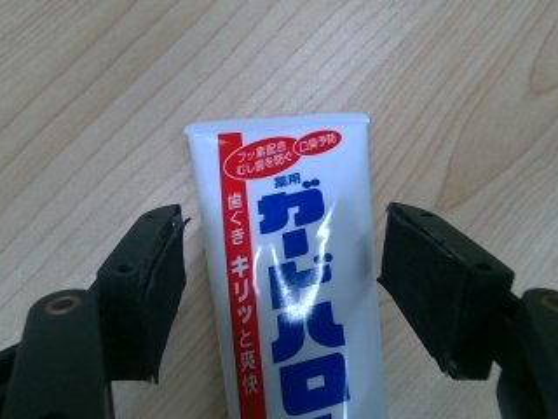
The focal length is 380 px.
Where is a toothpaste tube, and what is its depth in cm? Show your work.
Location: (281, 166)
Edges: (210, 274), (372, 264)
Size in the image = sqrt((372 - 210)^2 + (274 - 264)^2) = 162 px
True size ≈ 4.7 cm
Depth = focal length * true size / size in the image = 380 * 4.7 / 162 = 11.0 cm
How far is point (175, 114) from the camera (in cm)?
13.4
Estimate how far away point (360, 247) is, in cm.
11.3
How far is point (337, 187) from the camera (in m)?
0.116
